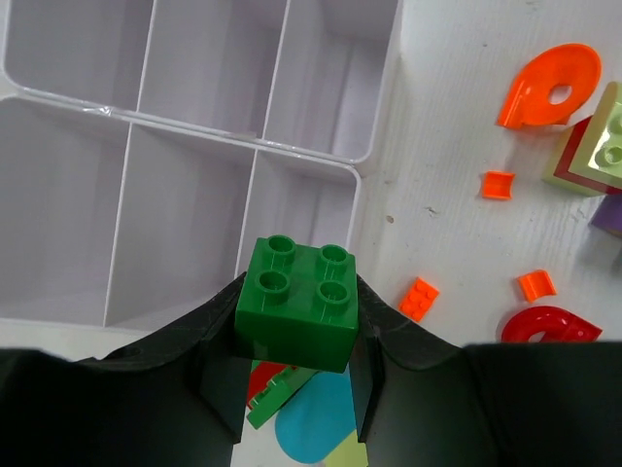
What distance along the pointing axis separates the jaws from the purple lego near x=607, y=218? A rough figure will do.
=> Something like 67 millimetres.
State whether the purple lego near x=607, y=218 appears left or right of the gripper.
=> From what I can see, right.
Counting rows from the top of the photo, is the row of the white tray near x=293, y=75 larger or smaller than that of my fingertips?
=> The row number is smaller for the white tray near x=293, y=75.
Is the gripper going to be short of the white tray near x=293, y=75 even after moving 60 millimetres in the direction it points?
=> yes
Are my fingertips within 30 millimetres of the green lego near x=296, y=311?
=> no
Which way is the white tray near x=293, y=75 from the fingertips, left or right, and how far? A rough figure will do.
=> Roughly 4 millimetres to the left.
